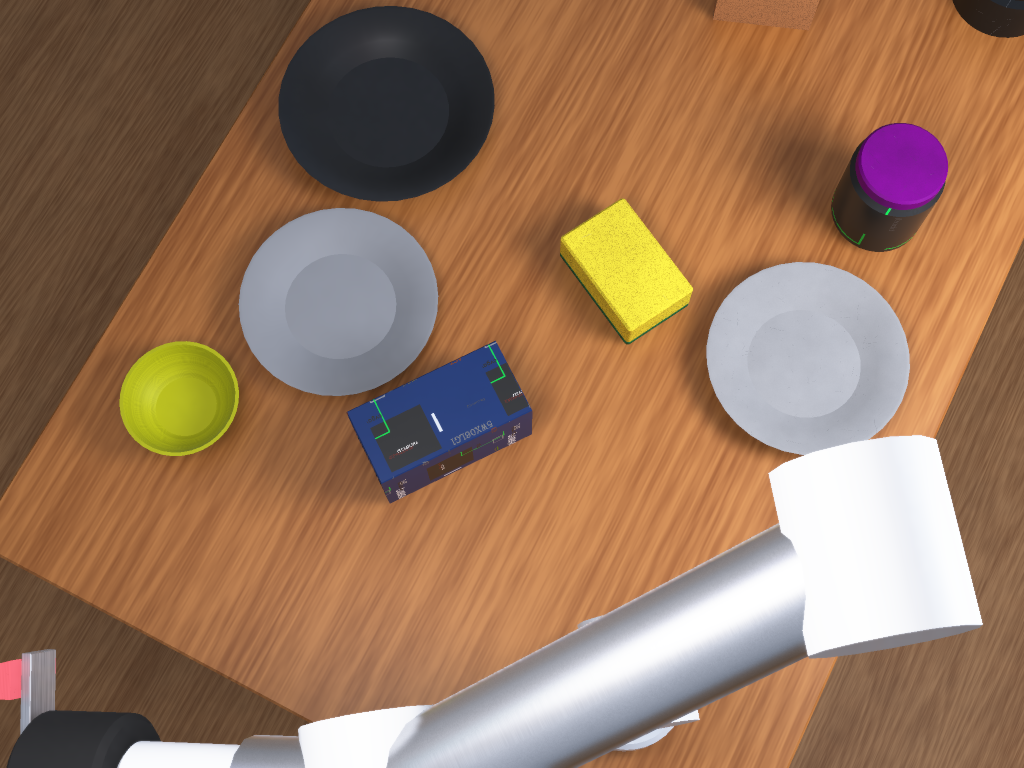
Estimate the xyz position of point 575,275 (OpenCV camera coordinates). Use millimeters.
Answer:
(55, -94, 1261)

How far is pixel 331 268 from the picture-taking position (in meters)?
1.26

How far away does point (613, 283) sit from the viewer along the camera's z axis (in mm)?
1221

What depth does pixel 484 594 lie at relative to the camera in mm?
1187

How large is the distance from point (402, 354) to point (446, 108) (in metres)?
0.24

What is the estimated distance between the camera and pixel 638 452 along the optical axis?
121.9 cm

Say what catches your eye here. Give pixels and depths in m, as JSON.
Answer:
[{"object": "plate", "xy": [338, 301], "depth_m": 1.256}]

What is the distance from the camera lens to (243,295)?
4.078 ft

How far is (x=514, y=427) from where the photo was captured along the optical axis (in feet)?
3.85

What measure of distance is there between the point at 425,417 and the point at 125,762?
467 mm

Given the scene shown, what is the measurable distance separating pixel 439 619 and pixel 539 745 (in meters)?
0.54

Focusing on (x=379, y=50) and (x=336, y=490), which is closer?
(x=336, y=490)

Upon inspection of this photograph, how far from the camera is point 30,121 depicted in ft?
6.87

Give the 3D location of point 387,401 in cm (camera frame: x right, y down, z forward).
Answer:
(-9.9, 1.4, 115.5)

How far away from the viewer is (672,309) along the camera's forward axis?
1232 mm

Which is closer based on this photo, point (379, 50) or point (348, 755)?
point (348, 755)

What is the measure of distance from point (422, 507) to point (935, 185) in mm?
494

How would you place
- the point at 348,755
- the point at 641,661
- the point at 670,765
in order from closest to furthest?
the point at 641,661 → the point at 348,755 → the point at 670,765
